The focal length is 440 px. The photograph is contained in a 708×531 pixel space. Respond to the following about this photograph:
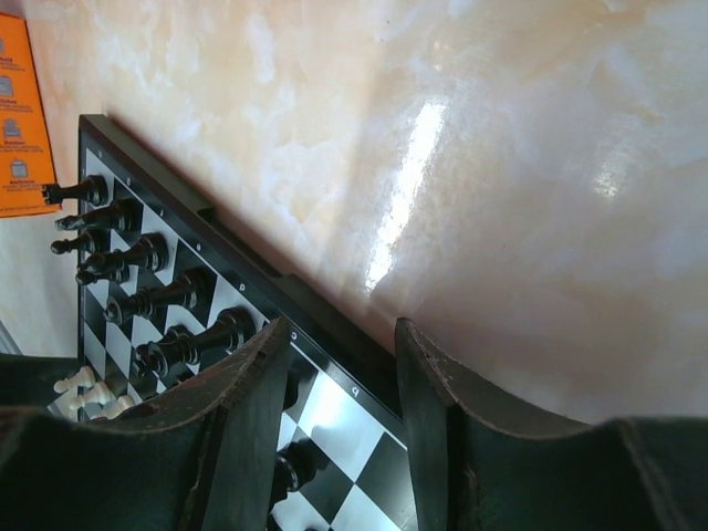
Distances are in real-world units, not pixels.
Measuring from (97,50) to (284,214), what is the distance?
0.17m

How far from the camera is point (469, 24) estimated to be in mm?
116

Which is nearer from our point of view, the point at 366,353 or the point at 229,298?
the point at 366,353

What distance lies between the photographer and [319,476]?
0.17 metres

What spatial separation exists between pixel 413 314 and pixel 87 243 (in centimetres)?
19.0

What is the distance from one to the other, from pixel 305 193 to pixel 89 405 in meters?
0.27

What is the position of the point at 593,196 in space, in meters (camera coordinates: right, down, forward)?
(0.059, -0.018, 0.106)

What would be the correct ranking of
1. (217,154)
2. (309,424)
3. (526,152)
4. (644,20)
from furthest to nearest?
(217,154)
(309,424)
(526,152)
(644,20)

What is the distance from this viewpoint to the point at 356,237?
0.16 meters

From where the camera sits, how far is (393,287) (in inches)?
5.92

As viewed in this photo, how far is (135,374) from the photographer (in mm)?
265

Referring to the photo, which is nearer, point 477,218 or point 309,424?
point 477,218

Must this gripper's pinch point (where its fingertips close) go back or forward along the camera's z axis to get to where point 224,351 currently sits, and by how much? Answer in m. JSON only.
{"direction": "forward", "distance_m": 0.038}

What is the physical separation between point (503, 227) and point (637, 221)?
3.2 centimetres

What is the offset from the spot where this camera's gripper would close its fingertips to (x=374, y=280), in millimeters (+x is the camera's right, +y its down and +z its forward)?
(11, -16, 6)

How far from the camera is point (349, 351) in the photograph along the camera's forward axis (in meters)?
0.15

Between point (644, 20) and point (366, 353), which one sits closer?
point (644, 20)

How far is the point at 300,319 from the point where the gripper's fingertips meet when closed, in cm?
2.0

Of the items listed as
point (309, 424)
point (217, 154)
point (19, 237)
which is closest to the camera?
point (309, 424)

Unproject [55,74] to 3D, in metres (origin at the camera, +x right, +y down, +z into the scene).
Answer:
(-0.197, -0.128, 0.283)

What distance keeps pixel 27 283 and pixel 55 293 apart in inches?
3.12

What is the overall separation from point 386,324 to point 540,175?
0.07 meters

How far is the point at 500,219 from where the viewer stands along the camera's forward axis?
0.401 feet

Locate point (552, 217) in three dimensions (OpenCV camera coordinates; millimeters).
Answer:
(52, -14, 113)

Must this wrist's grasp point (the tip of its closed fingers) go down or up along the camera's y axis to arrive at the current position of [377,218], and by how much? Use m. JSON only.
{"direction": "up", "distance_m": 0.037}

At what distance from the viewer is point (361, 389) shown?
147 millimetres

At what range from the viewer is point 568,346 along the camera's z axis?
118 millimetres
